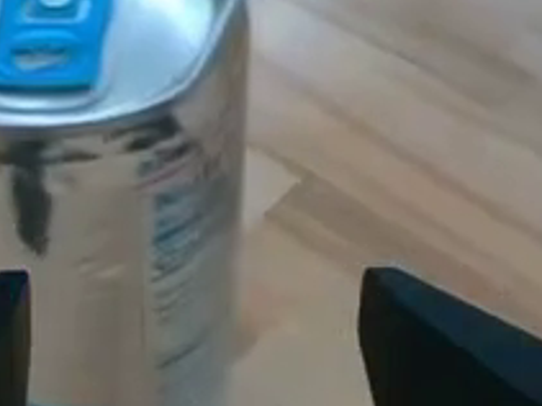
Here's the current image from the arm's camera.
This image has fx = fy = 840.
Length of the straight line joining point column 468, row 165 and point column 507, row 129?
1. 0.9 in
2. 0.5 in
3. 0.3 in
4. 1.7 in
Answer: 1
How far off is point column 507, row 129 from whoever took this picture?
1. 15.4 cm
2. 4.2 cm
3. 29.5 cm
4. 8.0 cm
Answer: 3
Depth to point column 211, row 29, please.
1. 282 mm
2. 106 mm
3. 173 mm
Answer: 2
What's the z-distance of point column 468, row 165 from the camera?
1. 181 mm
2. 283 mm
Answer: 2
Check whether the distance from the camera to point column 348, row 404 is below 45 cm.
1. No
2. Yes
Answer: 2
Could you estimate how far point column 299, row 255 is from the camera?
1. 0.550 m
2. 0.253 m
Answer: 2
